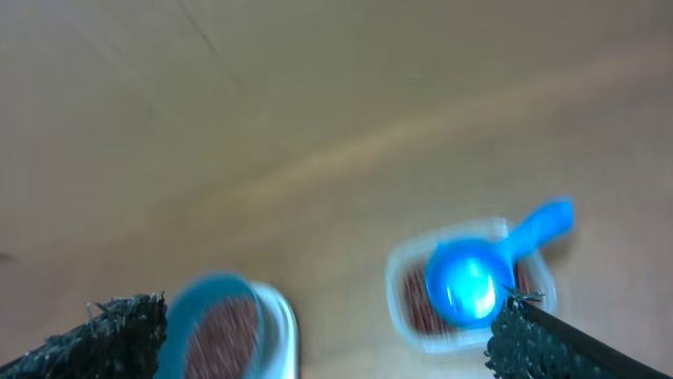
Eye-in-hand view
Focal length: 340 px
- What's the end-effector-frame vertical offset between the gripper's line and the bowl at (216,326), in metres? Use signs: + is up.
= -0.297
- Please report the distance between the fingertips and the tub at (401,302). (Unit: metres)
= 0.318
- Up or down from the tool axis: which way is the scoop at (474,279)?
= down
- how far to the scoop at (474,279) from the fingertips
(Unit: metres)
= 0.343
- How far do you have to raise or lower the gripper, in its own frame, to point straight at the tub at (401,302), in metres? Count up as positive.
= -0.209
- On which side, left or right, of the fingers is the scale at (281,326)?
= left
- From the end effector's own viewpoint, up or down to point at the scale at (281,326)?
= down
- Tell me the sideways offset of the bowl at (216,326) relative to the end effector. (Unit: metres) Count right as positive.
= -0.164
